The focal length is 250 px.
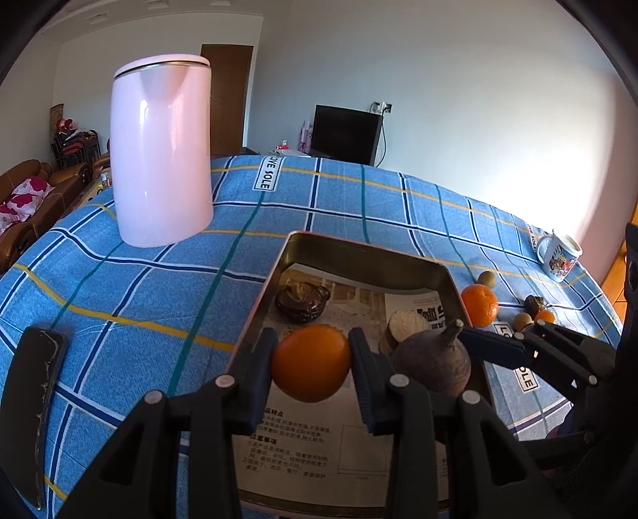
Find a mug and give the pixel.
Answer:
[558,256]

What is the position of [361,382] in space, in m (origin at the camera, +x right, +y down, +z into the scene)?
(0.018, 0.040, 0.082)

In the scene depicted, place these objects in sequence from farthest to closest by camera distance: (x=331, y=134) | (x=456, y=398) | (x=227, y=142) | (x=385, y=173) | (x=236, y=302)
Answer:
(x=227, y=142)
(x=331, y=134)
(x=385, y=173)
(x=236, y=302)
(x=456, y=398)

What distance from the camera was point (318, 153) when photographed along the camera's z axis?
1.92m

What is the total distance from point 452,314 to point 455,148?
137.5 centimetres

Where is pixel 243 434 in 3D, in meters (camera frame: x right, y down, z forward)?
(-0.022, 0.052, 0.064)

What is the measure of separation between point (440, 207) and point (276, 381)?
415mm

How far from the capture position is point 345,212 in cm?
34.9

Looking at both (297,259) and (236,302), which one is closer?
(236,302)

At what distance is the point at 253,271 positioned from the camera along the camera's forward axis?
0.745 ft

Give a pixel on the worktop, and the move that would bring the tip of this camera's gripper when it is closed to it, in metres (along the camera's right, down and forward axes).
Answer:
[160, 288], offset (-0.135, -0.022, 0.055)

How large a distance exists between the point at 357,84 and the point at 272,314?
6.804ft

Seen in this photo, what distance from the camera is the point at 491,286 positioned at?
25.6 cm

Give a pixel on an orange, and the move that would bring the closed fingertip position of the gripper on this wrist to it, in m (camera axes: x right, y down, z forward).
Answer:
(311,362), offset (0.000, 0.000, -0.039)

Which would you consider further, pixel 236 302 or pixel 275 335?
pixel 236 302

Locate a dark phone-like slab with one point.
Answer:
(34,403)

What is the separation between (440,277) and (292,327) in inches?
5.52

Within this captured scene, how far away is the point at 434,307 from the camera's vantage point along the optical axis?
0.20 meters

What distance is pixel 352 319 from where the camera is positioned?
19.6 centimetres

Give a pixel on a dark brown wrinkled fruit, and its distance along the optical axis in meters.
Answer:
(302, 302), 0.175 meters

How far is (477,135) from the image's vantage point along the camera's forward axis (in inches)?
37.18

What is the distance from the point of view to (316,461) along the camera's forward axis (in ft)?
0.35

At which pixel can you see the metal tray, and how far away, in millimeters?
[449,280], 188 millimeters
